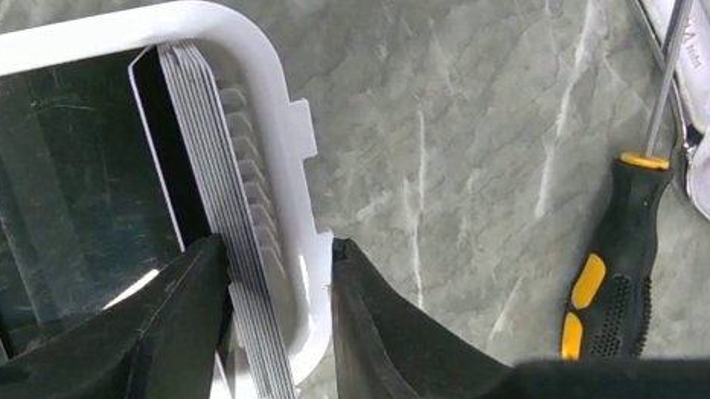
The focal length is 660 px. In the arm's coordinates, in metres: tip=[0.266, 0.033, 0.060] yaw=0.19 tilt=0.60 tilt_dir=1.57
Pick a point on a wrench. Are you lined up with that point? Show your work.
Wrench: pixel (706, 96)
Spot straight below the gripper: (265, 222)
Error right in the picture ≈ 0.146 m
Error up in the picture ≈ 0.022 m
Picture right, in the arm's axes = (cos(yaw), sin(yaw)) = (cos(0.19), sin(0.19)) = (0.982, 0.189)
Picture up, in the arm's axes = (-sin(yaw), cos(yaw)) = (-0.189, 0.982)
Move = error right · picture right + error up · picture up = 0.146 · (0.982, 0.189) + 0.022 · (-0.189, 0.982) = (0.139, 0.049) m
Goal = tip + move = (0.266, 0.033) + (0.139, 0.049) = (0.405, 0.082) m
Distance to move = √(0.139² + 0.049²) = 0.147 m
Lined up (within 0.02 m)? 0.147 ≥ 0.02, so no
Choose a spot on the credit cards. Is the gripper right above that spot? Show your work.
Credit cards: pixel (226, 156)
Spot straight below the gripper: (265, 222)
Error right in the picture ≈ -0.010 m
Error up in the picture ≈ 0.018 m
Picture right, in the arm's axes = (cos(yaw), sin(yaw)) = (cos(0.19), sin(0.19)) = (0.982, 0.189)
Picture up, in the arm's axes = (-sin(yaw), cos(yaw)) = (-0.189, 0.982)
Move = error right · picture right + error up · picture up = -0.010 · (0.982, 0.189) + 0.018 · (-0.189, 0.982) = (-0.013, 0.016) m
Goal = tip + move = (0.266, 0.033) + (-0.013, 0.016) = (0.253, 0.049) m
Distance to move = √((-0.013)² + 0.016²) = 0.021 m
Lined up (within 0.02 m)? 0.021 ≥ 0.02, so no
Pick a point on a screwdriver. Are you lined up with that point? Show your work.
Screwdriver: pixel (614, 264)
Spot straight below the gripper: (265, 222)
Error right in the picture ≈ 0.115 m
Error up in the picture ≈ -0.030 m
Picture right, in the arm's axes = (cos(yaw), sin(yaw)) = (cos(0.19), sin(0.19)) = (0.982, 0.189)
Picture up, in the arm's axes = (-sin(yaw), cos(yaw)) = (-0.189, 0.982)
Move = error right · picture right + error up · picture up = 0.115 · (0.982, 0.189) + (-0.030) · (-0.189, 0.982) = (0.119, -0.008) m
Goal = tip + move = (0.266, 0.033) + (0.119, -0.008) = (0.385, 0.025) m
Distance to move = √(0.119² + (-0.008)²) = 0.119 m
Lined up (within 0.02 m)? 0.119 ≥ 0.02, so no
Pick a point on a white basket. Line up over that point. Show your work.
White basket: pixel (20, 51)
Spot straight below the gripper: (265, 222)
Error right in the picture ≈ -0.060 m
Error up in the picture ≈ 0.041 m
Picture right, in the arm's axes = (cos(yaw), sin(yaw)) = (cos(0.19), sin(0.19)) = (0.982, 0.189)
Picture up, in the arm's axes = (-sin(yaw), cos(yaw)) = (-0.189, 0.982)
Move = error right · picture right + error up · picture up = -0.060 · (0.982, 0.189) + 0.041 · (-0.189, 0.982) = (-0.067, 0.029) m
Goal = tip + move = (0.266, 0.033) + (-0.067, 0.029) = (0.199, 0.062) m
Distance to move = √((-0.067)² + 0.029²) = 0.073 m
Lined up before moving (within 0.02 m)? 0.073 ≥ 0.02, so no
